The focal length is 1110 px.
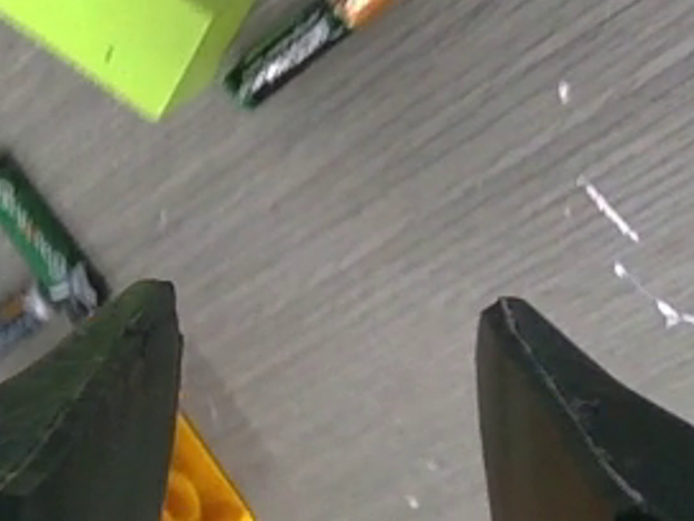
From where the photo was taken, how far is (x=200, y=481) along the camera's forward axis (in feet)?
0.89

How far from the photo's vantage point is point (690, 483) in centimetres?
8.5

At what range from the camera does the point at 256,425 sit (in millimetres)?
263

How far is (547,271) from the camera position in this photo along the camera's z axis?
0.743ft

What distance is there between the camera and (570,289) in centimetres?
22.6

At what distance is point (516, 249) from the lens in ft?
0.74

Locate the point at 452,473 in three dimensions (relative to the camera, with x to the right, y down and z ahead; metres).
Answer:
(0.024, 0.048, 0.252)

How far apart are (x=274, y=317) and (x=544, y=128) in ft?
0.25

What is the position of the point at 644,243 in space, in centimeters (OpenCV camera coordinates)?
(5.9, -0.4, 21.8)

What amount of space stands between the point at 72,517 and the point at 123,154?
158mm

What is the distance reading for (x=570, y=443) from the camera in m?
0.10

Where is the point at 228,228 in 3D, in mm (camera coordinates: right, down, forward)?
(-26, -7, 244)

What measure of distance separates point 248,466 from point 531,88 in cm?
11.6

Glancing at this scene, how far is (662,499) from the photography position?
0.08m

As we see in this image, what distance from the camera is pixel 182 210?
24.6cm
